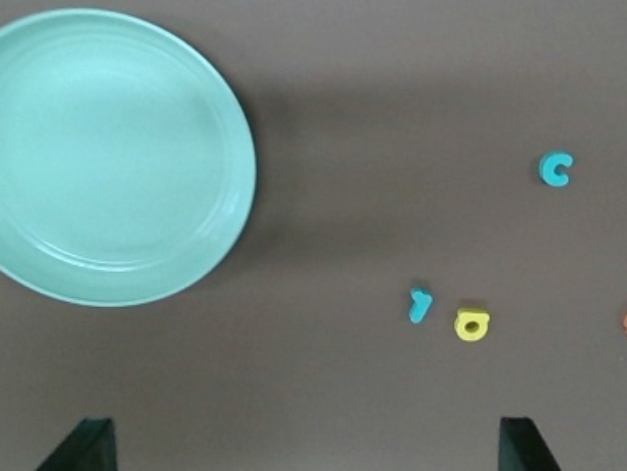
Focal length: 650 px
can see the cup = No.
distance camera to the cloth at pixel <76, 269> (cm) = Not in frame.
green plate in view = Yes.
